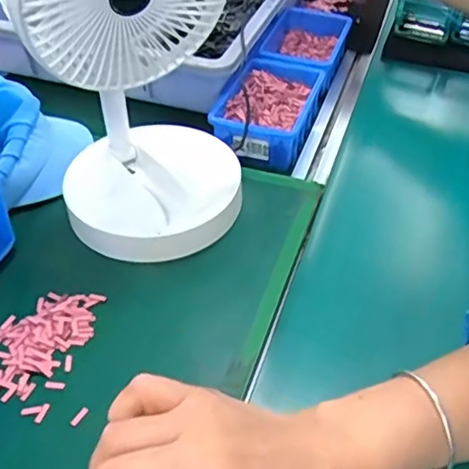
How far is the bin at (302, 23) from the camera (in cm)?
74.2
